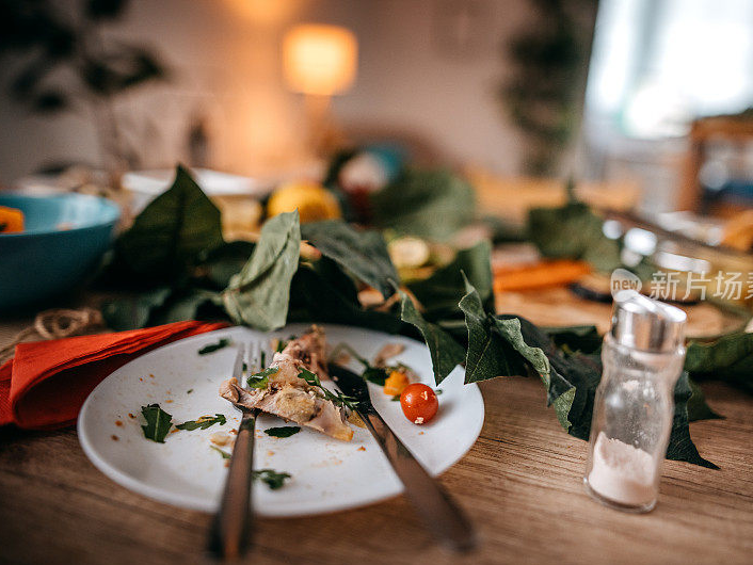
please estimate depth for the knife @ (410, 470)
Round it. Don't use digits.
Thirty-six centimetres.

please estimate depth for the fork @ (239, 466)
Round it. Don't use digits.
Thirty-five centimetres.

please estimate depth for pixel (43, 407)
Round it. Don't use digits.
Forty-three centimetres.

